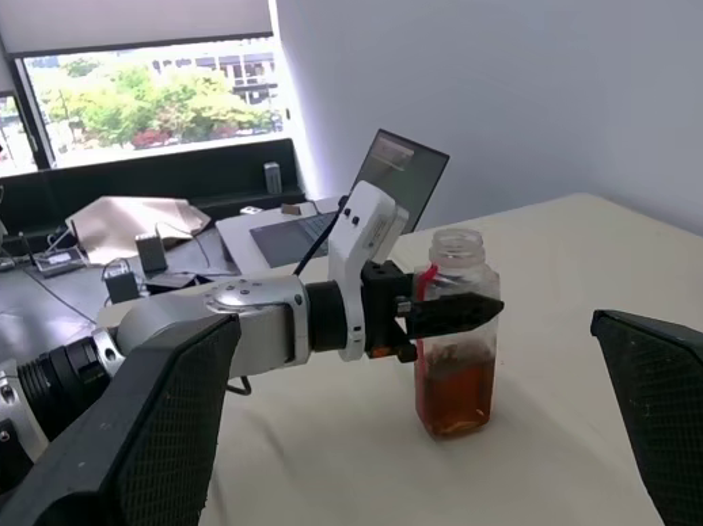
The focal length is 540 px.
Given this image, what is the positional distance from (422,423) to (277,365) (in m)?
0.142

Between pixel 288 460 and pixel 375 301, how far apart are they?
0.145 m

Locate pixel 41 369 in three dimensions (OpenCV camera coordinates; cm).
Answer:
(-17.5, 6.0, 30.2)

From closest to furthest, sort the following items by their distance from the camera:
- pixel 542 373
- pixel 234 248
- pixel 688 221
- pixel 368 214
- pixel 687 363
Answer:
1. pixel 687 363
2. pixel 368 214
3. pixel 542 373
4. pixel 688 221
5. pixel 234 248

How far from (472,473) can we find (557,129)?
653 mm

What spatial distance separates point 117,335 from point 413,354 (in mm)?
190

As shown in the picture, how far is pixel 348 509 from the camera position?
0.352 metres

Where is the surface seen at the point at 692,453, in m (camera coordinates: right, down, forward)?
(0.048, 0.027, 0.072)

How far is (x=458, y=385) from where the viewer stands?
0.384 meters

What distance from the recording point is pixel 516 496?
0.348 metres

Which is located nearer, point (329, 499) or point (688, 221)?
point (329, 499)

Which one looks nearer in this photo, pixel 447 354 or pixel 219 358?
pixel 219 358

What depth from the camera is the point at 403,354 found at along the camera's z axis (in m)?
0.366

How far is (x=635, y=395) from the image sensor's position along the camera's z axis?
3.43 inches

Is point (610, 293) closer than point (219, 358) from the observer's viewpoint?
No

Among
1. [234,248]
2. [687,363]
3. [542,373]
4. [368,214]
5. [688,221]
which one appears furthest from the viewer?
[234,248]

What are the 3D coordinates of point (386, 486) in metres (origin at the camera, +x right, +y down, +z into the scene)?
(0.024, 0.156, 0.366)

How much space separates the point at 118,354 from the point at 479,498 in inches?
9.77

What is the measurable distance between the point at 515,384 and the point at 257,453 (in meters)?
0.221

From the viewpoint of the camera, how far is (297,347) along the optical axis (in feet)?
1.120

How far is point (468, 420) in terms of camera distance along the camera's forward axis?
399 millimetres

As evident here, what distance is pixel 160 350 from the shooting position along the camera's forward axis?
79mm

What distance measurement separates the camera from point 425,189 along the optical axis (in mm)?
882
